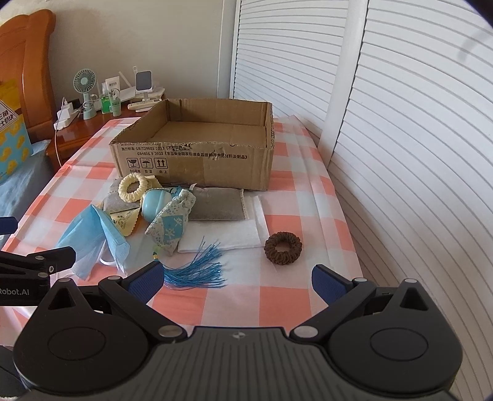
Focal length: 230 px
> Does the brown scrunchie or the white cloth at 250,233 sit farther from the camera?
the white cloth
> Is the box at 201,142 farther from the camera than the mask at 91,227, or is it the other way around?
the box
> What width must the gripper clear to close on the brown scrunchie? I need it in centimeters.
4.7 centimeters
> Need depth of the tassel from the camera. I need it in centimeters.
25.4 centimeters
